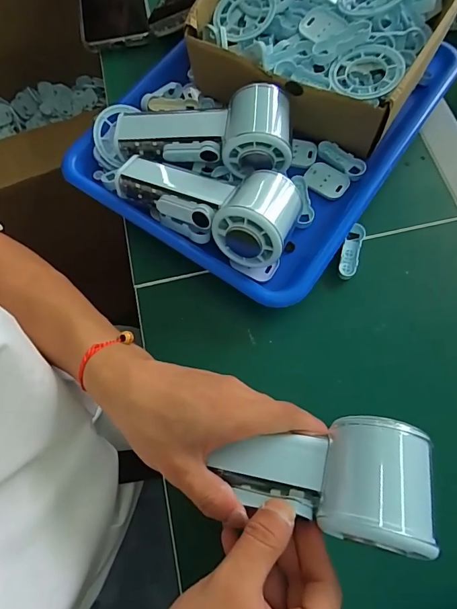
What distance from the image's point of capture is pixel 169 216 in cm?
33.6

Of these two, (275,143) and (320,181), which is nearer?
(275,143)

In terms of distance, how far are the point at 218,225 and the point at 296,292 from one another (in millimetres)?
79

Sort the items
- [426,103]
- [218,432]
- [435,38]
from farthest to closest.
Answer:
[426,103] > [435,38] > [218,432]

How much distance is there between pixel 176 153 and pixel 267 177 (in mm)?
90

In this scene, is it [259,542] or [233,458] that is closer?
[259,542]

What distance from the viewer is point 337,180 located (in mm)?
355

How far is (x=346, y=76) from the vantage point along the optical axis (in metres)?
0.321

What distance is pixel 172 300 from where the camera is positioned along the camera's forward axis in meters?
0.338

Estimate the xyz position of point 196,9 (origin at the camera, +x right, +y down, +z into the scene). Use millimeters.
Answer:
(-27, -251, 329)

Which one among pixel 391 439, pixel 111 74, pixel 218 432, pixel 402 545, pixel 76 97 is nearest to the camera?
pixel 402 545

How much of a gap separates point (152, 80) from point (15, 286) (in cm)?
24.6

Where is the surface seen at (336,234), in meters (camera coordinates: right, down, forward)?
(0.088, -0.057, 0.315)

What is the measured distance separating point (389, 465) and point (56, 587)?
0.215 meters

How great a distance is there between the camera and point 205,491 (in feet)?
0.722

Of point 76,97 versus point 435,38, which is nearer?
point 435,38

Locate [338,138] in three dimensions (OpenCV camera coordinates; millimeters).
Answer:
(100, -151, 353)

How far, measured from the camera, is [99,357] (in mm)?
251

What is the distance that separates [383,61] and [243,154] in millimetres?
135

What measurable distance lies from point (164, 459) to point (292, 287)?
0.507ft

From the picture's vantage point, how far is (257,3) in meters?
0.349

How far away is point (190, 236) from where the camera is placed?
32.9 cm

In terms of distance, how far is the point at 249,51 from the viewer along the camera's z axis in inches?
13.00
